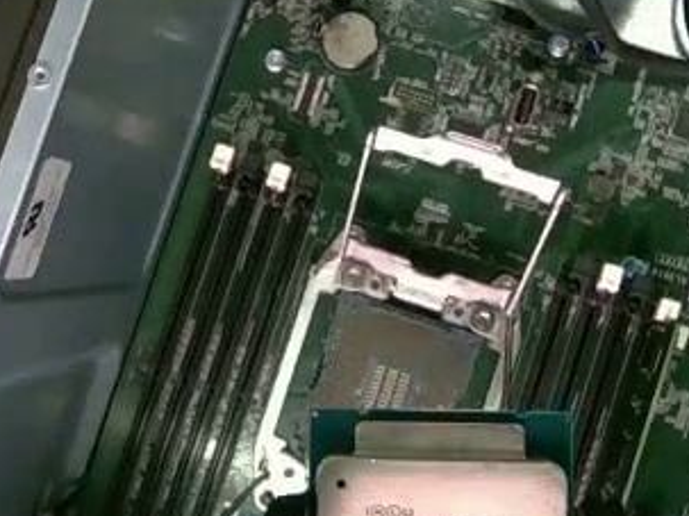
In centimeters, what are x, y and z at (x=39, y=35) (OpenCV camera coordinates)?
(-6.0, -4.4, 17.2)

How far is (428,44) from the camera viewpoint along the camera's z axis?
0.316 m

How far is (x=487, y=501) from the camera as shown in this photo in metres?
0.150

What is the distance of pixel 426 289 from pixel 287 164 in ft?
0.215

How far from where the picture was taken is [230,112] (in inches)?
12.65

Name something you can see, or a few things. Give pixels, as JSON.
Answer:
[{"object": "cpu cover", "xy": [462, 153]}]

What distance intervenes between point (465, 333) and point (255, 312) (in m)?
0.073

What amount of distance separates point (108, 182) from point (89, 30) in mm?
79

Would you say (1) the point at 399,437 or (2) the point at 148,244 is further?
(2) the point at 148,244

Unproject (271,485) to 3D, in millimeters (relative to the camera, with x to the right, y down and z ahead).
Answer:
(-25, 77, 317)

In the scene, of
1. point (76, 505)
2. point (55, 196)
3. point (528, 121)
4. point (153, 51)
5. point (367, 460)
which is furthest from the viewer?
point (76, 505)

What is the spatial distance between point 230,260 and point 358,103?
0.235ft

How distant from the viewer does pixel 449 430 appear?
157mm

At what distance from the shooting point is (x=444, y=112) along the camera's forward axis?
31.6cm

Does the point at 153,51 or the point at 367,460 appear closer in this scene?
the point at 367,460

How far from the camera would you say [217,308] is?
0.320 metres

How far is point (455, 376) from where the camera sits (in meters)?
0.312

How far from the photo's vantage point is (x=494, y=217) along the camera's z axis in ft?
1.032
